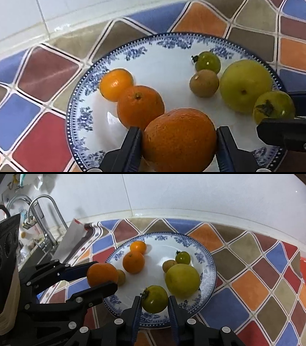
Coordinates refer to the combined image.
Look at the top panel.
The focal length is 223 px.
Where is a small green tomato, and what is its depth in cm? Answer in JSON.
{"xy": [207, 61], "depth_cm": 23.4}
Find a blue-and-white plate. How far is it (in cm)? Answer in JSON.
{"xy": [166, 50], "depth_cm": 27.5}
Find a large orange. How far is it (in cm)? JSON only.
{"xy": [179, 143], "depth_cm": 10.0}
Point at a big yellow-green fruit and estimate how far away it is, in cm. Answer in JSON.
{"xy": [245, 80], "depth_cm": 18.4}
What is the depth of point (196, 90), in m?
0.216
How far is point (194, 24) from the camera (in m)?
0.310
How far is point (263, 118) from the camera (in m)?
0.132
